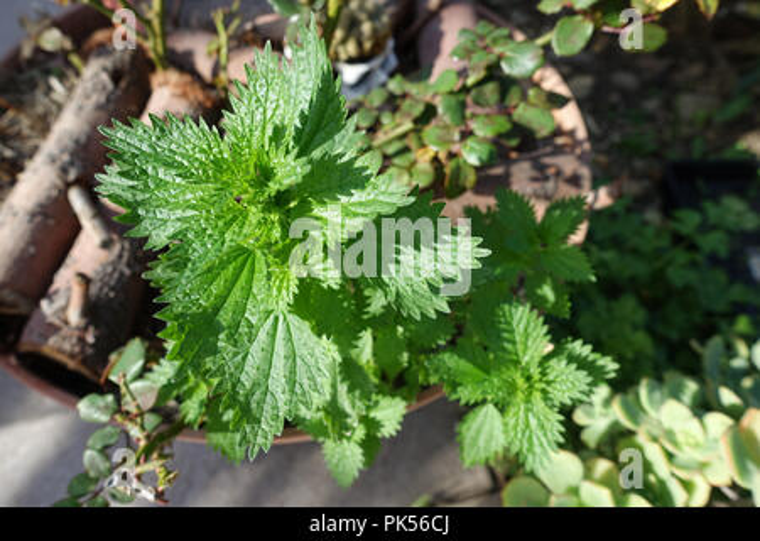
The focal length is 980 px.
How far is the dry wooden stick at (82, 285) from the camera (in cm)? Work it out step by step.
Edges: (117, 208), (63, 366)
Real size ≈ 7.3 cm
Size in the image = √((117 - 63)² + (366 - 208)²) = 167 px
Distance from the camera = focal length × real size / size in the image = 980 × 7.3 / 167 = 42.8 cm
